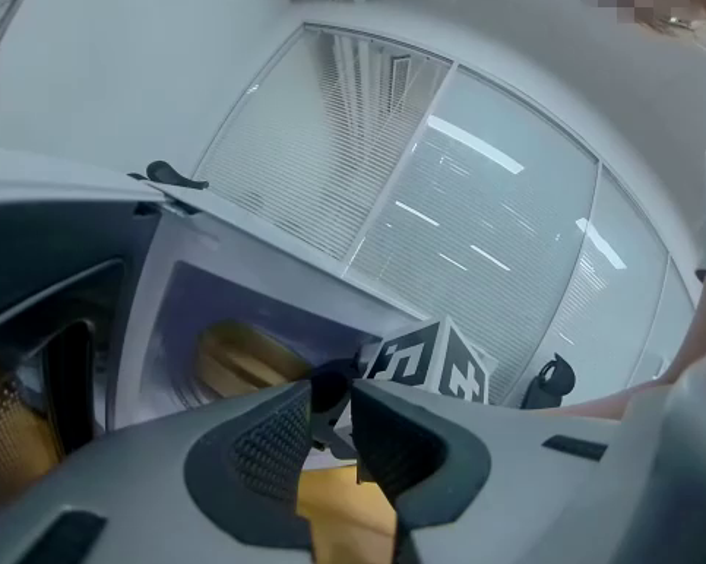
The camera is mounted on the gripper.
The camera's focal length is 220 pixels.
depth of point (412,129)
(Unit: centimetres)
Relative to the camera, point (412,129) sits at a depth of 96.6 cm.

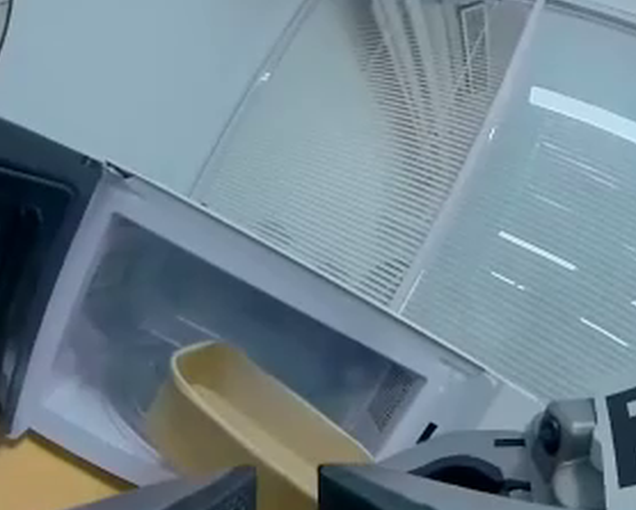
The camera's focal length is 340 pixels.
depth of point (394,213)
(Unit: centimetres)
Relative to the camera, point (394,213) sits at a depth of 114.8 cm.

